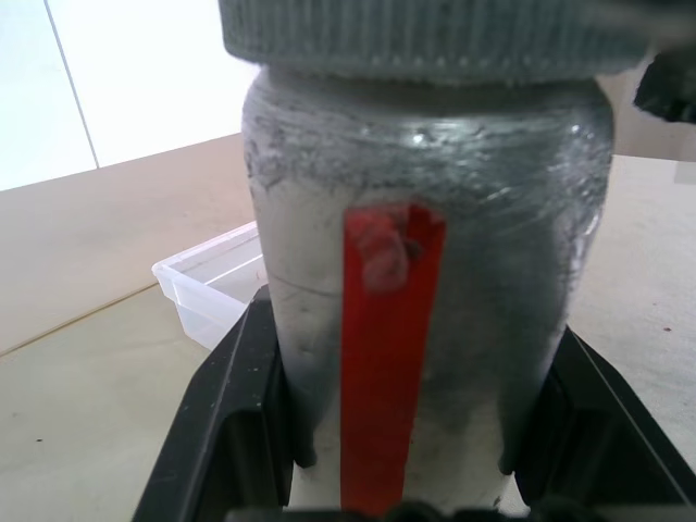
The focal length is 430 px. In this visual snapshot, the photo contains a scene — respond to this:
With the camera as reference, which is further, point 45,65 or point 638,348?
point 45,65

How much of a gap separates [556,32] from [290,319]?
48mm

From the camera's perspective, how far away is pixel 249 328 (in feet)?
0.24

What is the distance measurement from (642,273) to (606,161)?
0.933 ft

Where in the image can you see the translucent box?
[212, 287]

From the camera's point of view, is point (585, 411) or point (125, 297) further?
point (125, 297)

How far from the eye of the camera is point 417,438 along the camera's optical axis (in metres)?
0.06

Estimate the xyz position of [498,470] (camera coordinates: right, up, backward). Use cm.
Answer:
(2.4, -3.5, -7.1)

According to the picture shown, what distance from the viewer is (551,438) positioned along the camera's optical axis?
2.50 inches

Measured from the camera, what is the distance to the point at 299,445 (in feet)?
0.23

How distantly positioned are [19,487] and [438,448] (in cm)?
19.1

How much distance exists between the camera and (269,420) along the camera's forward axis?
0.06 meters

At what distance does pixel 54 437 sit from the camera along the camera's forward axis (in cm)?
19.1

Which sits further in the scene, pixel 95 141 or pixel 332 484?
pixel 95 141

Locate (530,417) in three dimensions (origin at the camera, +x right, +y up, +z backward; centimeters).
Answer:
(2.8, -2.5, -6.7)

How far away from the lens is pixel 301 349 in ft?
0.20

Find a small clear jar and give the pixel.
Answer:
[424, 315]

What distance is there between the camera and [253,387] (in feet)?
0.20

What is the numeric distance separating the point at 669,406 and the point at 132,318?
30.1cm
